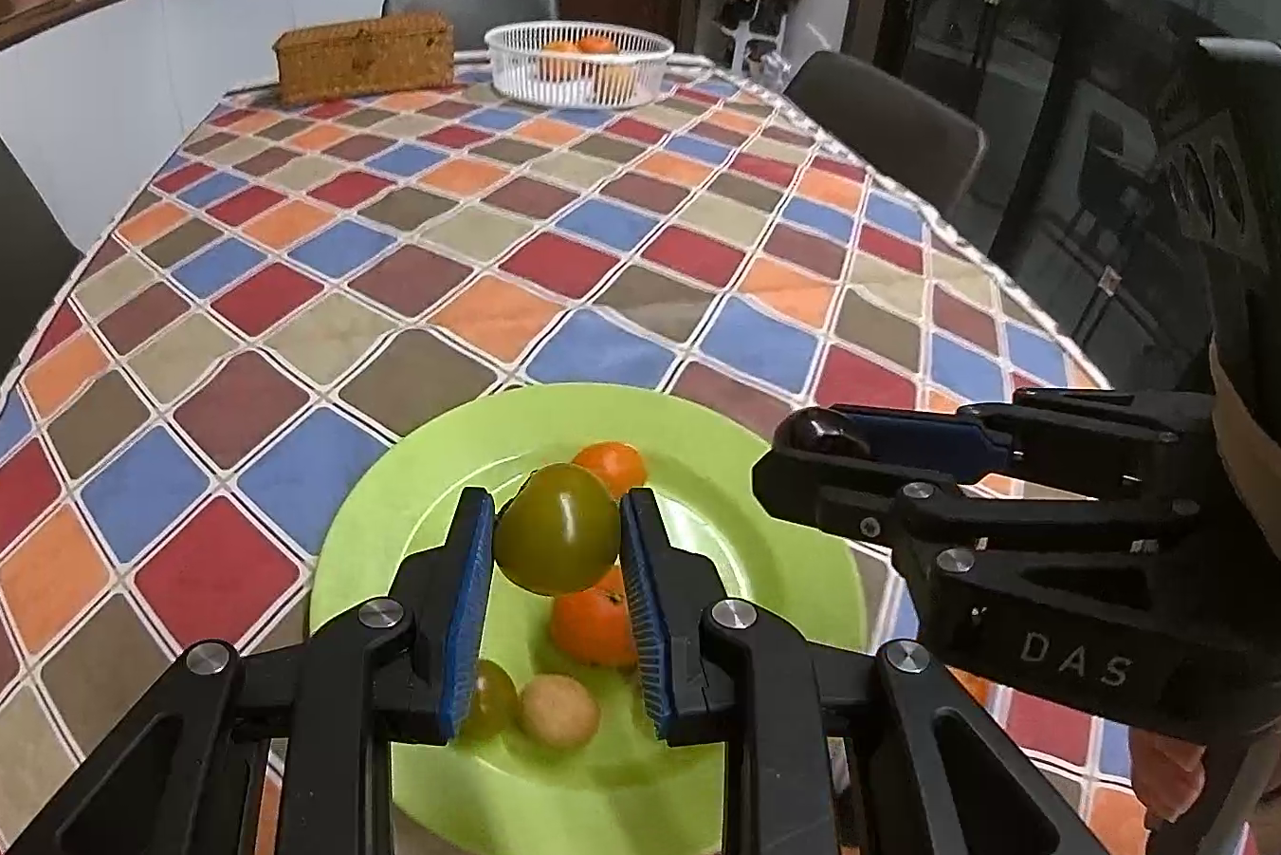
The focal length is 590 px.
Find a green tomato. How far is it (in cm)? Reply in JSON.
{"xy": [559, 527], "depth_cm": 11.0}
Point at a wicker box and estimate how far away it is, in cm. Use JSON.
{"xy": [396, 51], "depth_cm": 70.6}
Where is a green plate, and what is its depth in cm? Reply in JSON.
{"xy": [628, 806], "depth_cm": 15.2}
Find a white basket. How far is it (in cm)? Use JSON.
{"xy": [527, 73], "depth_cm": 69.0}
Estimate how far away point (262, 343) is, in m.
0.336
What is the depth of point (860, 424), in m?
0.144
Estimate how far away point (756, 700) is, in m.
0.061
